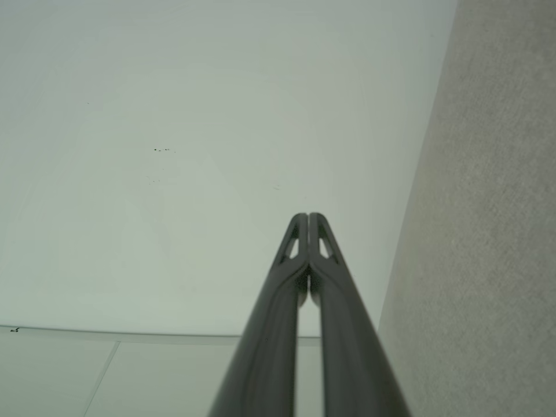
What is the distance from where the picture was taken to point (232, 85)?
1.841 ft

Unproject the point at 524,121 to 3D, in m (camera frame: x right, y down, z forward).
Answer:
(0.168, -0.059, 0.175)

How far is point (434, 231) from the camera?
0.325 metres

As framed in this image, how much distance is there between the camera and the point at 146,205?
29.33 inches

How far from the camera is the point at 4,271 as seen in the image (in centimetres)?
92.0

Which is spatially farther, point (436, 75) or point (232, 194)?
point (232, 194)

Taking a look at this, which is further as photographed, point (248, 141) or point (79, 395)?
point (79, 395)

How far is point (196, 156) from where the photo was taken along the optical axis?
65.8 cm

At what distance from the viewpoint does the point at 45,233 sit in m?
0.826

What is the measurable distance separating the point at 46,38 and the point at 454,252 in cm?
75.9

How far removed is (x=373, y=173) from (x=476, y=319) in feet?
1.445

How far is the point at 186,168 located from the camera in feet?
2.221

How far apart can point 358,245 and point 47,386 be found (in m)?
0.940

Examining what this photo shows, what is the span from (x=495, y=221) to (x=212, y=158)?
0.567 meters

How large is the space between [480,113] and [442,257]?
152 millimetres

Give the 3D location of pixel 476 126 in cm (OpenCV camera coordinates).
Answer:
(17.8, -7.4, 23.7)

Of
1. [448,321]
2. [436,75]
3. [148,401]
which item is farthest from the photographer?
[148,401]

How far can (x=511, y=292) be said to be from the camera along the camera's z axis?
0.185 metres

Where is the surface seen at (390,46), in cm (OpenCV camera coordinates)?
(19.6, -28.8, 47.7)

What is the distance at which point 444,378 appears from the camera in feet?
0.919

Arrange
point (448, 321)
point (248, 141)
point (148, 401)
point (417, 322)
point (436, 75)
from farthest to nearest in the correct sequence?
point (148, 401) → point (248, 141) → point (436, 75) → point (417, 322) → point (448, 321)

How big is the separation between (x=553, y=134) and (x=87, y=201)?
88.5 centimetres

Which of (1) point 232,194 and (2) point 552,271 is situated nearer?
(2) point 552,271
